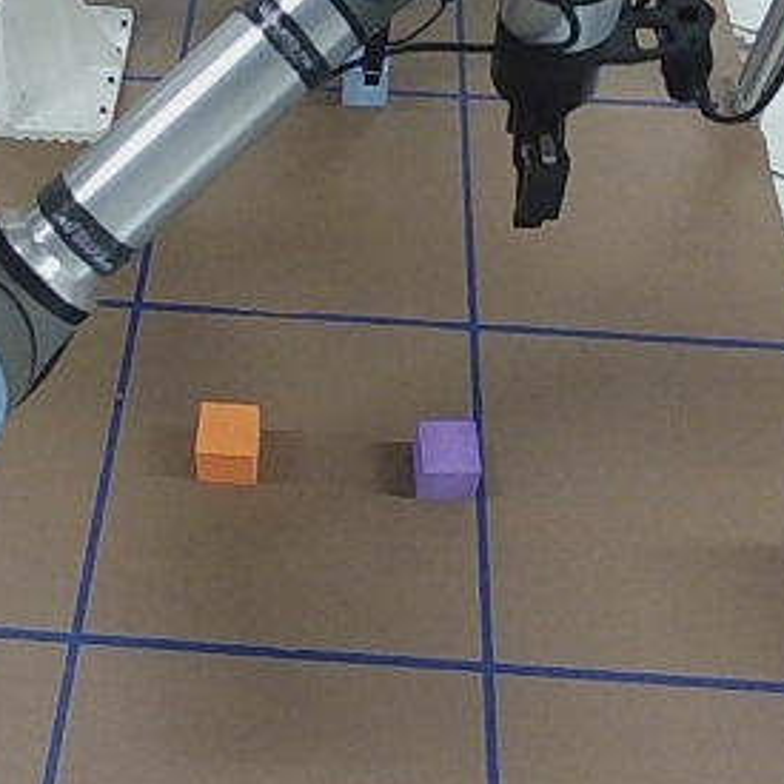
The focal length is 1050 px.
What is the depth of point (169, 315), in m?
1.237
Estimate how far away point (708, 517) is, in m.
1.094
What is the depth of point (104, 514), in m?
1.094
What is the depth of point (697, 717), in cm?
97.6
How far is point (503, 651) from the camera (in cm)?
100.8
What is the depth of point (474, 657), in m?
1.008
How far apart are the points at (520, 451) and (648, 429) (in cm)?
14.8
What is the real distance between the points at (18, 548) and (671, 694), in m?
0.649
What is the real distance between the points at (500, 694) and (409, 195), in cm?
63.5
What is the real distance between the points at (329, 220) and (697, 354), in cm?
46.4
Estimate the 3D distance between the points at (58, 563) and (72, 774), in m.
0.205
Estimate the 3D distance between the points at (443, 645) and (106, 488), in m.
0.379
